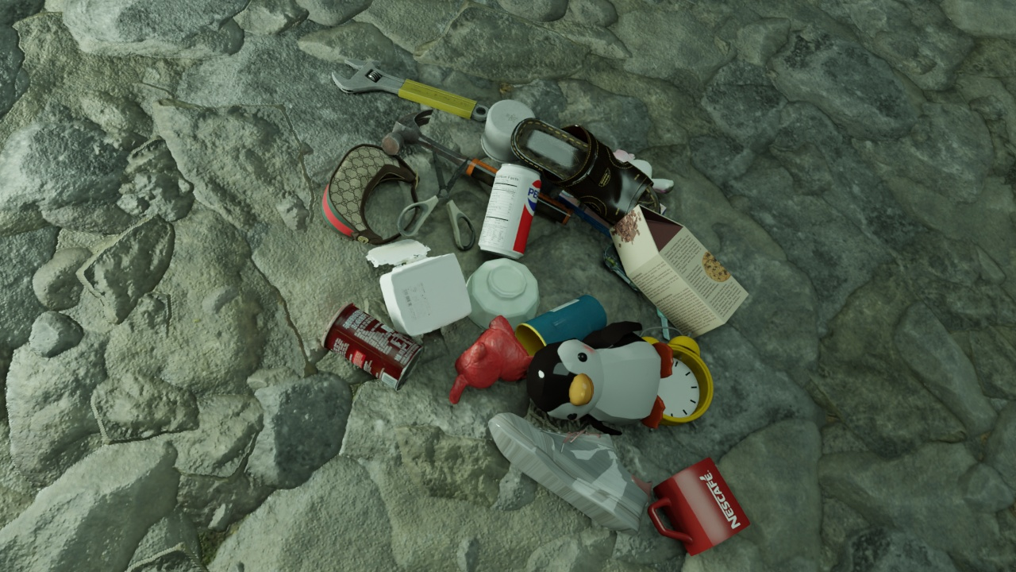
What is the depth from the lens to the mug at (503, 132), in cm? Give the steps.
Opposite edges: (516, 100), (493, 160)
True size parallel to the image plane ≈ 10.7 cm
Size in pixels = √((516 - 493)² + (160 - 100)²) = 64 px
Focal length ≈ 730 px
Depth = focal length × true size / size in pixels = 730 × 10.7 / 64 = 122.0 cm
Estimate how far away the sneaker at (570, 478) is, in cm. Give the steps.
Opposite edges: (496, 414), (642, 514)
True size parallel to the image plane ≈ 23.2 cm
Size in pixels = √((642 - 496)² + (514 - 414)²) = 177 px
Depth = focal length × true size / size in pixels = 730 × 23.2 / 177 = 95.7 cm
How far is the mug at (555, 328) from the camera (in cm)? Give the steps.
Opposite edges: (521, 343), (603, 307)
True size parallel to the image plane ≈ 13.0 cm
Size in pixels = √((603 - 521)² + (343 - 307)²) = 90 px
Depth = focal length × true size / size in pixels = 730 × 13.0 / 90 = 105.4 cm
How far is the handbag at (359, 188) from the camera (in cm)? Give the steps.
Opposite edges: (395, 156), (355, 240)
True size parallel to the image plane ≈ 14.4 cm
Size in pixels = √((395 - 355)² + (240 - 156)²) = 93 px
Depth = focal length × true size / size in pixels = 730 × 14.4 / 93 = 113.0 cm
